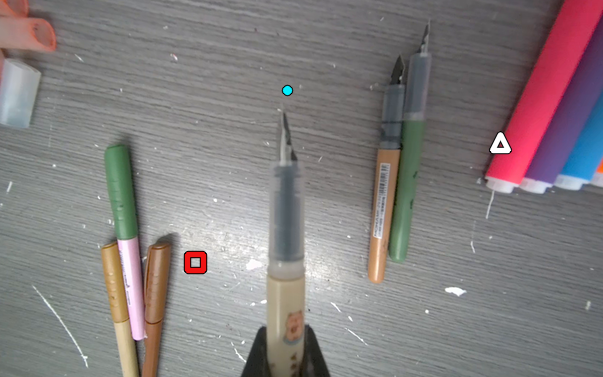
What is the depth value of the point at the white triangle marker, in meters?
It's 0.145 m away.
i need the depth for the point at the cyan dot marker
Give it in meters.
0.146 m from the camera.
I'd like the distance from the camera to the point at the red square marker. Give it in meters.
Approximately 0.170 m.
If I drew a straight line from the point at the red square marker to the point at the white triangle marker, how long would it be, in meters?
I'd say 0.202 m.
